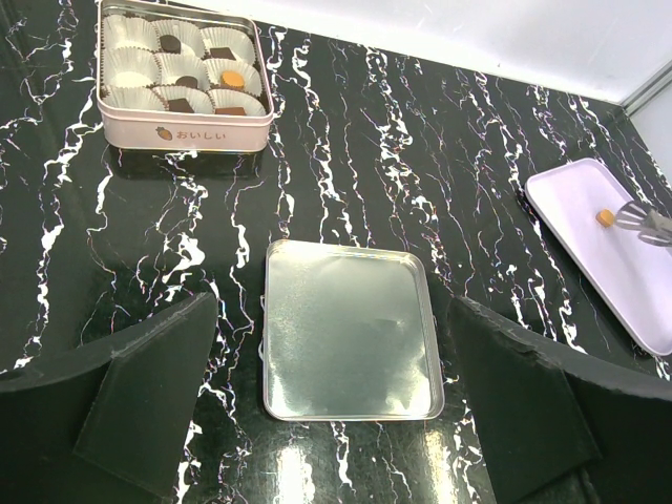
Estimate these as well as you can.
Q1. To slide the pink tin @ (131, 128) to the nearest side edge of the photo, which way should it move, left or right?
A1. left

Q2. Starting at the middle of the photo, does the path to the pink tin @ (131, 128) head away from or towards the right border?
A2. away from

